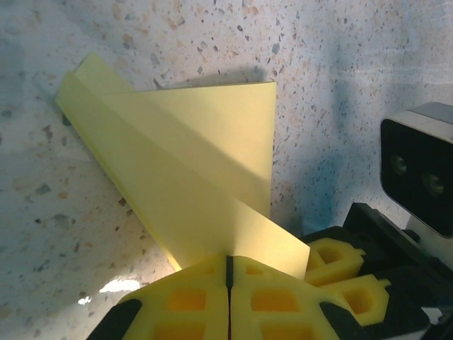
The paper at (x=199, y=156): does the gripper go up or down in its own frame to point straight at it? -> up
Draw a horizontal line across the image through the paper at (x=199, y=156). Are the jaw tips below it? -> yes
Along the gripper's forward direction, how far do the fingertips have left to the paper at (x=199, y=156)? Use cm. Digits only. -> 2.1
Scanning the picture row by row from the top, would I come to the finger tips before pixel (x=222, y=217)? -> no
